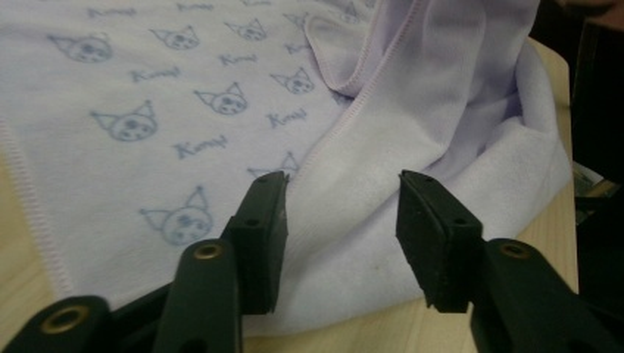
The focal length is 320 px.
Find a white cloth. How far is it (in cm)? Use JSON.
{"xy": [168, 100], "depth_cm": 18.2}
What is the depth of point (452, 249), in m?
0.073
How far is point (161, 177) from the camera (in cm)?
15.4
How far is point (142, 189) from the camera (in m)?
0.148
